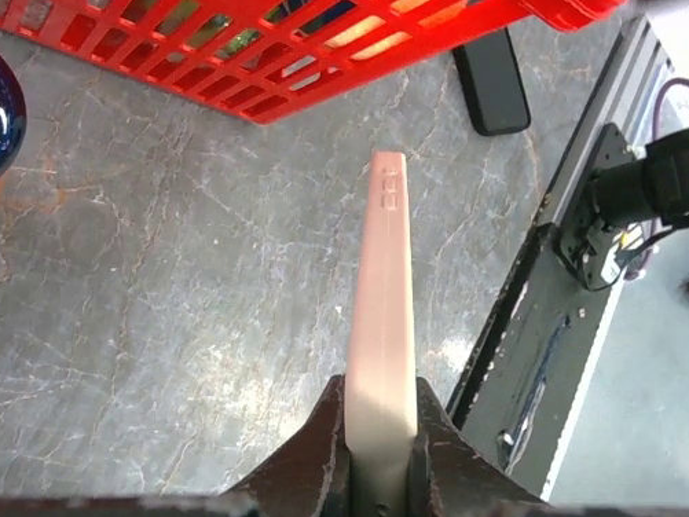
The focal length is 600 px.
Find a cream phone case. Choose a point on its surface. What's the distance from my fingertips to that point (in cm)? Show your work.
Where the fingertips would meet: pixel (382, 389), depth ≈ 14.9 cm
Cream phone case: pixel (381, 360), depth ≈ 10.8 cm
Ahead = object depth − fingertip depth = 10.8 − 14.9 = -4.1 cm
Right of the fingertips ≈ 0.0 cm
Down from the fingertips ≈ -1.0 cm
Distance = √(ahead² + right² + down²) = √((-4.1)² + 0.0² + (-1.0)²) = 4.2 cm
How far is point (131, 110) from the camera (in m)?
0.340
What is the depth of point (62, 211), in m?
0.312
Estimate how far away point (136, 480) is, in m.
0.321
